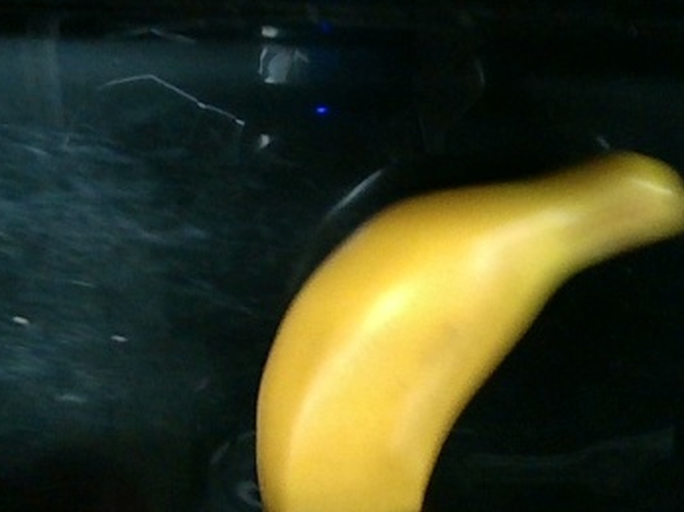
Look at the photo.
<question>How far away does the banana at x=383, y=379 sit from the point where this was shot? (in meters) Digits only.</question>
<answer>0.146</answer>
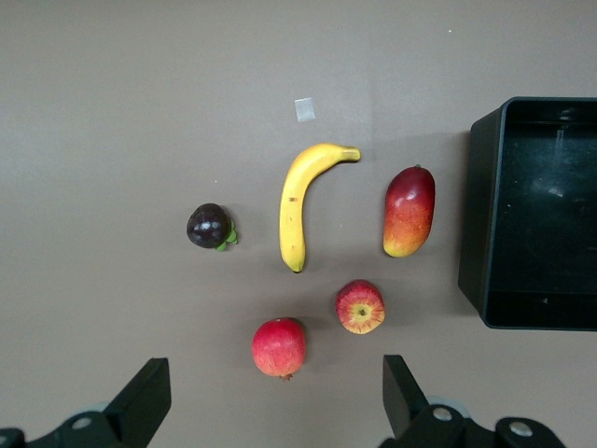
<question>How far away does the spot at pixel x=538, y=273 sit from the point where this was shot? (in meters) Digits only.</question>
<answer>0.504</answer>
